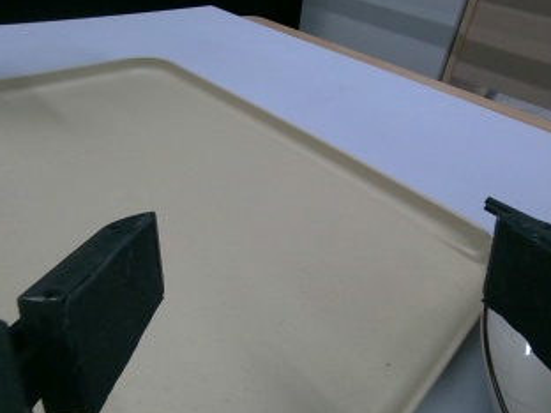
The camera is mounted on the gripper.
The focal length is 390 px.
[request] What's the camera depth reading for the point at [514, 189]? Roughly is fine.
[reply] Its depth is about 28 cm.
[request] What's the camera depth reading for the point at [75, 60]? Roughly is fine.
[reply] Its depth is about 42 cm.
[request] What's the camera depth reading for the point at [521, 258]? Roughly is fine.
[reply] Its depth is about 8 cm.
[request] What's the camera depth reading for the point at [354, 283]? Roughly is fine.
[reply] Its depth is about 19 cm.
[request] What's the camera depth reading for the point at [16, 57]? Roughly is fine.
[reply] Its depth is about 41 cm.
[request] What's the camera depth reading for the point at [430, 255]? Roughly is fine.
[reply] Its depth is about 21 cm.
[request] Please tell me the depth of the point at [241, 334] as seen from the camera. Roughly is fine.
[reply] It's 17 cm away.
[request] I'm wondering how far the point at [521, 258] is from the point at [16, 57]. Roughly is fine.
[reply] It comes to 50 cm.
